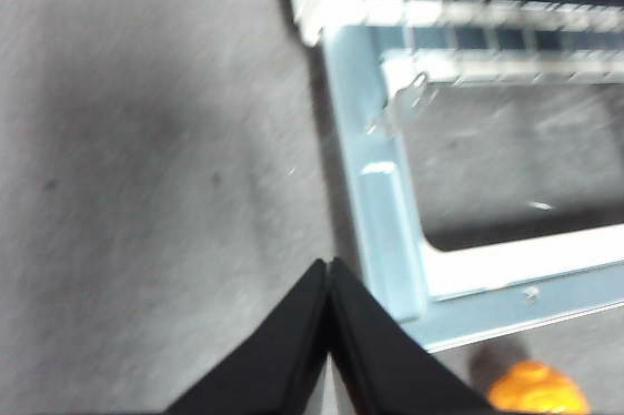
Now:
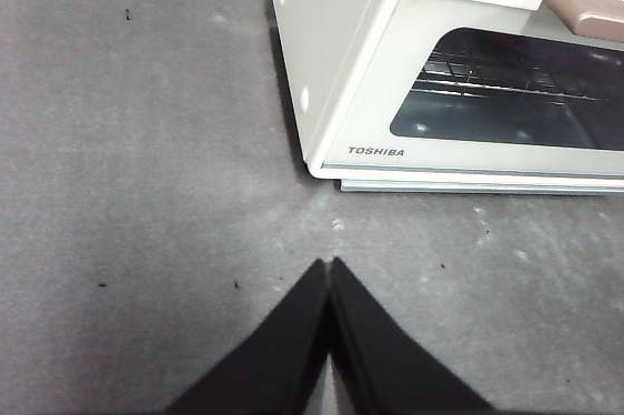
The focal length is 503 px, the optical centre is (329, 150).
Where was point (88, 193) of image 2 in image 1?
[15, 63]
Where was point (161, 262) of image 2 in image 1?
[122, 154]
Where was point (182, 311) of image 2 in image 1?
[153, 213]
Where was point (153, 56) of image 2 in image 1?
out of view
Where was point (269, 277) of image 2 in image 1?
[256, 169]
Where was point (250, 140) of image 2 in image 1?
out of view
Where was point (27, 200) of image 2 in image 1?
out of view
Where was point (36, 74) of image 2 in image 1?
out of view
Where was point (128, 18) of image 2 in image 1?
out of view
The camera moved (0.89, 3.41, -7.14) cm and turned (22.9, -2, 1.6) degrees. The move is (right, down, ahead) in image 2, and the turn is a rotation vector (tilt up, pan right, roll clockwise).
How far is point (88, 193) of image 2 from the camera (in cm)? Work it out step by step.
Match in image 1: (15, 63)
Lens distortion: small
Corrected for the turn = (15, 63) rotated by (-22.9, 2, -1.6) degrees = (35, 275)
Parallax in y = 275 - 193 = 82 px
Pixels from centre = 275 - 150 = 125 px
Depth = (focal length * move down - pixels from centre * move ahead) / parallax = (503 * 3.41 - 125 * (-7.14)) / 82 = (1715.23 - (-892.5)) / 82 = 2607.73 / 82 = 31.8 cm
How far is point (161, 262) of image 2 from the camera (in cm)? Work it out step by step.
Match in image 1: (122, 154)
Lens distortion: small
Corrected for the turn = (122, 154) rotated by (-22.9, 2, -1.6) degrees = (128, 372)
Parallax in y = 372 - 262 = 110 px
Pixels from centre = 372 - 150 = 222 px
Depth = (focal length * move down - pixels from centre * move ahead) / parallax = (503 * 3.41 - 222 * (-7.14)) / 110 = (1715.23 - (-1585.08)) / 110 = 3300.31 / 110 = 30.0 cm
